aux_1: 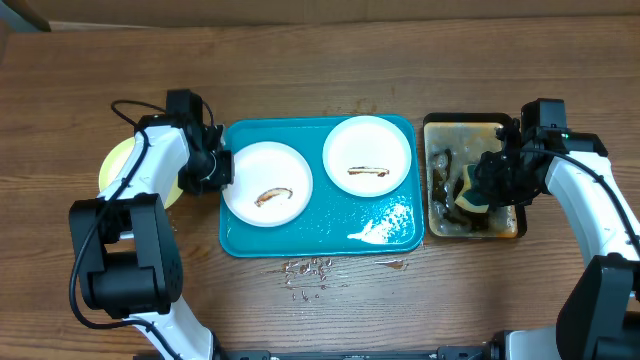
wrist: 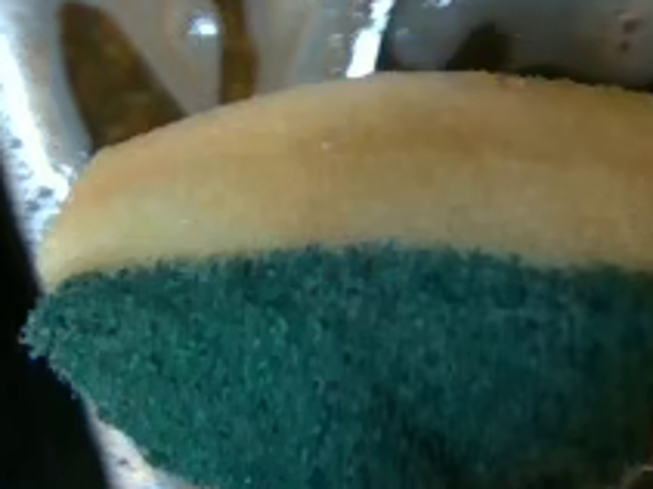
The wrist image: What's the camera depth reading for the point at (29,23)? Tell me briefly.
Around 6.5 in.

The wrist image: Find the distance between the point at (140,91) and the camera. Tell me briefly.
6.4 in or so.

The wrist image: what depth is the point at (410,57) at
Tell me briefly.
Maybe 5.8 in.

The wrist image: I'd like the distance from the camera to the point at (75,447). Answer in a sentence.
The camera is 7.3 in from the point at (75,447).

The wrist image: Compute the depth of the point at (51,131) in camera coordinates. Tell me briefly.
6.7 in from the camera.

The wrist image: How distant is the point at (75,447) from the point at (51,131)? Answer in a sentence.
I get 2.3 in.

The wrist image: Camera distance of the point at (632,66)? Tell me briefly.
Depth: 5.4 in.

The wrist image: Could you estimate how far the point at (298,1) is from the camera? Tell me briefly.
Looks like 5.9 in.

